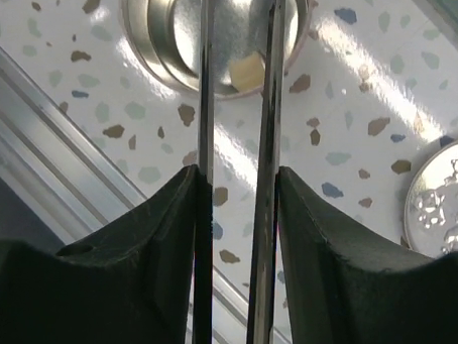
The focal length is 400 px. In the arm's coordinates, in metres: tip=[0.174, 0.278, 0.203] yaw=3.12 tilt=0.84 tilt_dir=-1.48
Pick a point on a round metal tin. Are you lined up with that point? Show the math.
Round metal tin: pixel (152, 1)
Where the gripper would land if lowered vertically: (267, 139)
Offset right in the picture ≈ -0.094 m
Offset up in the picture ≈ 0.114 m
Picture right, in the arm's axes = (cos(yaw), sin(yaw)) = (cos(3.12), sin(3.12)) = (-1.000, 0.022)
Picture up, in the arm's axes = (-sin(yaw), cos(yaw)) = (-0.022, -1.000)
Move = offset right × picture right + offset up × picture up = -0.094 × (-1.000, 0.022) + 0.114 × (-0.022, -1.000) = (0.091, -0.116) m
Goal = tip + move = (0.174, 0.278) + (0.091, -0.116) = (0.265, 0.162) m
Length of the move = √(0.091² + (-0.116)²) = 0.147 m
Lined up (within 0.02 m)? 0.147 ≥ 0.02, so no
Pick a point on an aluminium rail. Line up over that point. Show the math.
Aluminium rail: pixel (1, 122)
Where the gripper would land if lowered vertically: (267, 139)
Offset right in the picture ≈ -0.248 m
Offset up in the picture ≈ 0.013 m
Picture right, in the arm's axes = (cos(yaw), sin(yaw)) = (cos(3.12), sin(3.12)) = (-1.000, 0.022)
Picture up, in the arm's axes = (-sin(yaw), cos(yaw)) = (-0.022, -1.000)
Move = offset right × picture right + offset up × picture up = -0.248 × (-1.000, 0.022) + 0.013 × (-0.022, -1.000) = (0.248, -0.018) m
Goal = tip + move = (0.174, 0.278) + (0.248, -0.018) = (0.422, 0.260) m
Length of the move = √(0.248² + (-0.018)²) = 0.249 m
Lined up before moving (within 0.02 m)? 0.249 ≥ 0.02, so no
